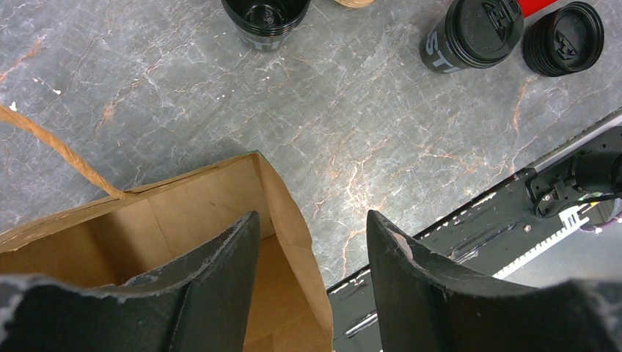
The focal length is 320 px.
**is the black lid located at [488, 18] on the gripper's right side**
yes

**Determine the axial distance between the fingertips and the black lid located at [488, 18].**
Something like 274 mm.

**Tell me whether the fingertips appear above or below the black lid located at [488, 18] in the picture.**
The fingertips appear below the black lid located at [488, 18] in the picture.

